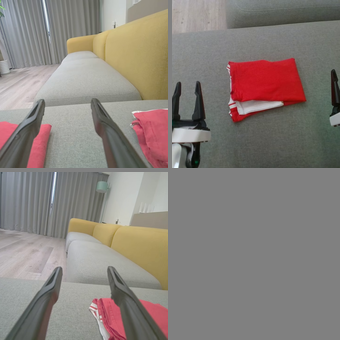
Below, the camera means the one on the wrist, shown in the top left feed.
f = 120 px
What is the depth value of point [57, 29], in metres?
3.374 metres
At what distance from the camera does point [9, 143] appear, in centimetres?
5.5 centimetres
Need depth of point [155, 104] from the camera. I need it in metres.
0.408 metres
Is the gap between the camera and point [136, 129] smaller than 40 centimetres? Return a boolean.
true
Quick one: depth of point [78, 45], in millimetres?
2722 millimetres
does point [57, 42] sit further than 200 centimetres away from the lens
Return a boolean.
true
